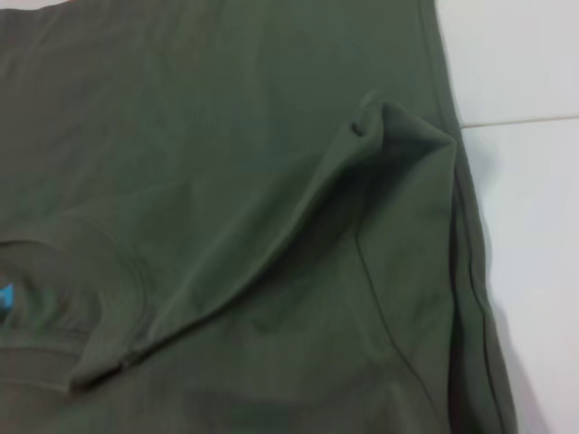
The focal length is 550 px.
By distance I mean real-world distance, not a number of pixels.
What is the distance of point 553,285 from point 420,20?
205 millimetres

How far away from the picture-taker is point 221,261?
27.9cm

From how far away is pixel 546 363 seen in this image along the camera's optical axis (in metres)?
0.213

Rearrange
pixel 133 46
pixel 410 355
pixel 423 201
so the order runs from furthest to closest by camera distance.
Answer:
1. pixel 133 46
2. pixel 423 201
3. pixel 410 355

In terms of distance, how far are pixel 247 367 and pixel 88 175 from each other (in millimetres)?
174

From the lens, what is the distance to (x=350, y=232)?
0.258 m

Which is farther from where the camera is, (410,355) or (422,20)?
(422,20)

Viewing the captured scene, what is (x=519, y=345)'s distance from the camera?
22.0cm

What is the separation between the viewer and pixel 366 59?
348 mm

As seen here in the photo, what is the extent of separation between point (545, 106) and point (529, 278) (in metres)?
0.106

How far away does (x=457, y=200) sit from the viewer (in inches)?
10.36

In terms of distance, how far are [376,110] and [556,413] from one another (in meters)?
0.142

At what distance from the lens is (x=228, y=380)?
0.240m

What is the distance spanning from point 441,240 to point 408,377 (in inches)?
2.52

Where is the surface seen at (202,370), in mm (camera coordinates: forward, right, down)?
(246, -41, 68)

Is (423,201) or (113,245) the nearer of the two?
(423,201)

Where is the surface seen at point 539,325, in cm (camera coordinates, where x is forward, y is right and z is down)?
(22.3, 9.9, 4.3)

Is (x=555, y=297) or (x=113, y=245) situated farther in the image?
(x=113, y=245)

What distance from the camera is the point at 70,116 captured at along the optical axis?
384 millimetres

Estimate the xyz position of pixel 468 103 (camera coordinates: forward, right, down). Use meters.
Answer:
(0.306, 0.096, -0.064)

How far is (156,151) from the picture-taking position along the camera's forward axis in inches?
13.43

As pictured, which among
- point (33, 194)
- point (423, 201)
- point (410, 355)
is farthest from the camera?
point (33, 194)

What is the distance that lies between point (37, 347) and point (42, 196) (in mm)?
106
